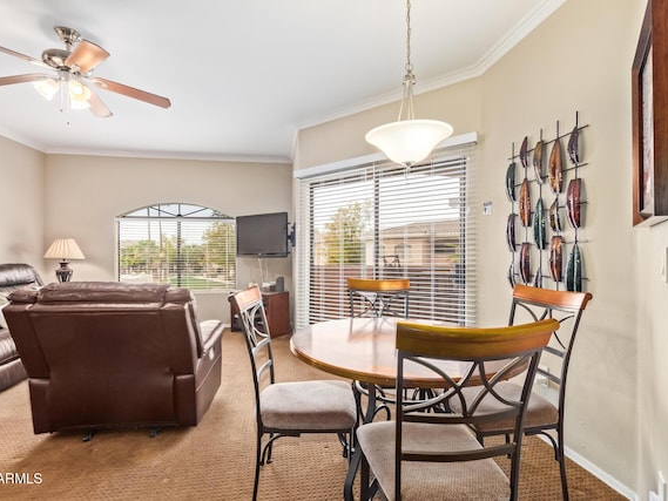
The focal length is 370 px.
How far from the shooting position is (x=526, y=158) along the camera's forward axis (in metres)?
2.45

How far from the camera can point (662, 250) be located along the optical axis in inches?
53.9

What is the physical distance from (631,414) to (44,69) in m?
4.70

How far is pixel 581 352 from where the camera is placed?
2.05 metres

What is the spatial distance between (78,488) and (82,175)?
4.90 meters

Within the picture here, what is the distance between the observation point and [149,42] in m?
2.68

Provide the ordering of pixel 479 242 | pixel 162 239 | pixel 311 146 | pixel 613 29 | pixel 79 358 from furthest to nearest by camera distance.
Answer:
pixel 162 239
pixel 311 146
pixel 479 242
pixel 79 358
pixel 613 29

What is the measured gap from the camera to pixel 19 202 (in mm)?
4814

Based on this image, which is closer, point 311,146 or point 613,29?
point 613,29

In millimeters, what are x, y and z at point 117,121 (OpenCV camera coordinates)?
(-2517, -1504, 4323)

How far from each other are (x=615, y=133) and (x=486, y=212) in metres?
1.13

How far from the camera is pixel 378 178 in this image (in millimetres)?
3671

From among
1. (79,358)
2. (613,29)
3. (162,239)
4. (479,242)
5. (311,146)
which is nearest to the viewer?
(613,29)

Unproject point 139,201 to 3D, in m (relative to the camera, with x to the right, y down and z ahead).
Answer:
(-2.95, -0.75, 5.61)

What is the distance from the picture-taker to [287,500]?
1.79 m

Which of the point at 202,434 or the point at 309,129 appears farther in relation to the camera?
the point at 309,129

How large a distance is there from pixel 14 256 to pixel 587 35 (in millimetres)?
6250

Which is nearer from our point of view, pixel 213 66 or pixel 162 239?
pixel 213 66

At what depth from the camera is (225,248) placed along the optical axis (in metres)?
5.88

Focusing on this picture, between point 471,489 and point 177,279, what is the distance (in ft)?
17.9

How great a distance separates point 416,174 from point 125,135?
12.6 ft

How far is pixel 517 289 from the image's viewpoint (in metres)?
2.12

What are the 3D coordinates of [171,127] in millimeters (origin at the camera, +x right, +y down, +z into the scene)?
(-1977, -1504, 4526)
